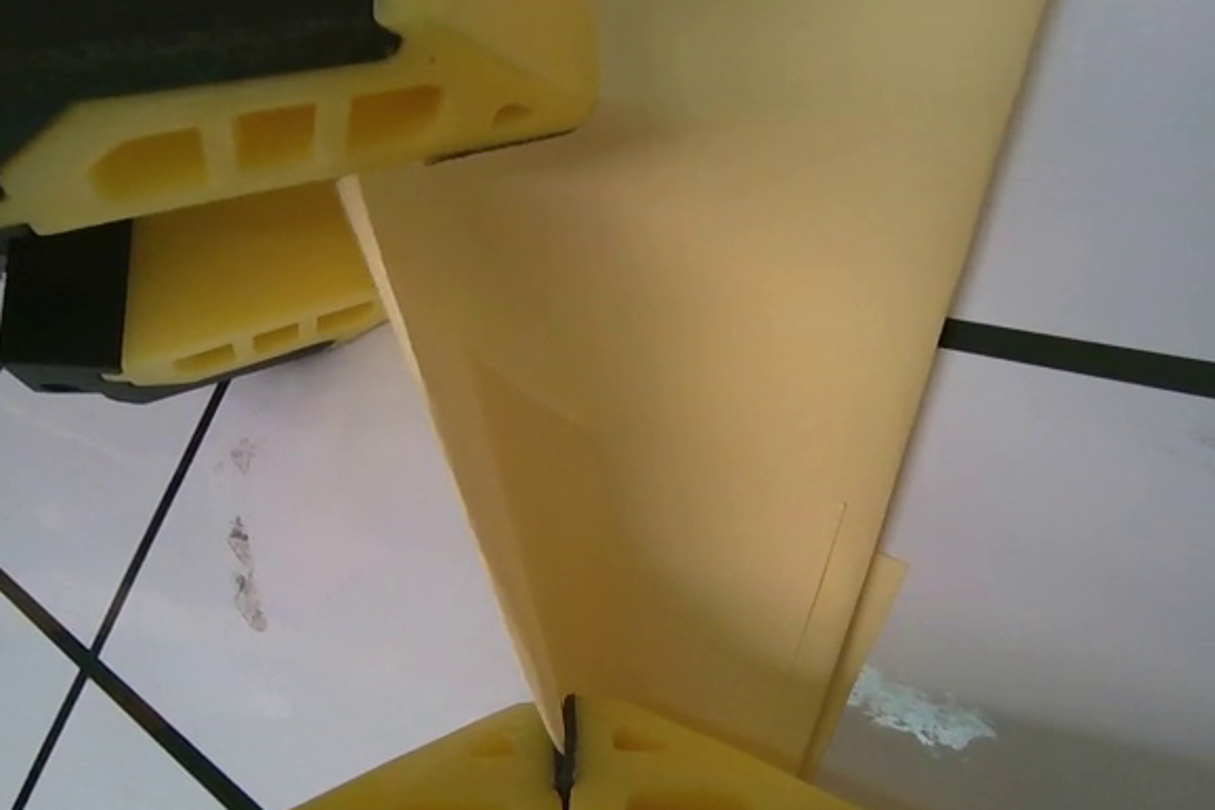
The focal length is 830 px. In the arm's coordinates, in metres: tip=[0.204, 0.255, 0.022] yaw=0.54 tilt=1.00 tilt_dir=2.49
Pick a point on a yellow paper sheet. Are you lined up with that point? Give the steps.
Yellow paper sheet: pixel (668, 313)
Where the gripper would land, going straight down: (623, 756)
Gap right in the image ≈ 0.012 m
Gap up in the image ≈ 0.059 m
Image right, in the arm's axes = (cos(yaw), sin(yaw)) = (cos(0.54), sin(0.54)) = (0.858, 0.514)
Image up, in the arm's axes = (-sin(yaw), cos(yaw)) = (-0.514, 0.858)
Move = gap right × image right + gap up × image up = 0.012 × (0.858, 0.514) + 0.059 × (-0.514, 0.858) = (-0.020, 0.057) m
Target = tip + move = (0.204, 0.255) + (-0.020, 0.057) = (0.184, 0.312) m
Length of the move = √((-0.020)² + 0.057²) = 0.060 m
Lined up (within 0.02 m)? 0.060 ≥ 0.02, so no
